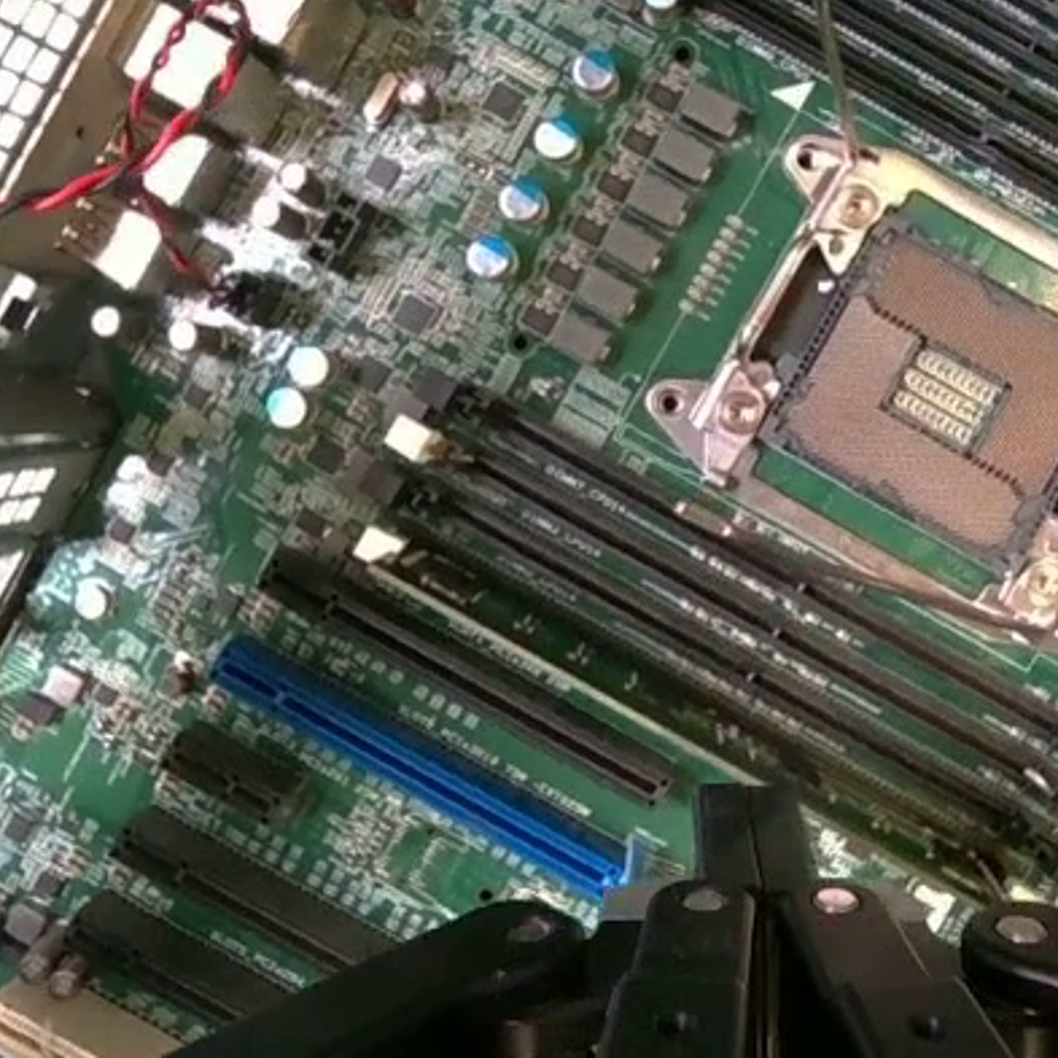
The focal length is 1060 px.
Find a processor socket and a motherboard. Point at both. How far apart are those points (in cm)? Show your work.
Processor socket: pixel (946, 397), depth ≈ 21.3 cm
Motherboard: pixel (623, 440), depth ≈ 21.4 cm
Offset across the image ≈ 6.6 cm
Depth offset = 21.4 − 21.3 = 0.1 cm
Distance = √(offset across the image² + depth offset²) = √(6.6² + 0.1²) = 6.6 cm
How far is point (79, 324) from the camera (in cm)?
20.9
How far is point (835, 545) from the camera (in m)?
0.214
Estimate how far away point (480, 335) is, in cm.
21.4
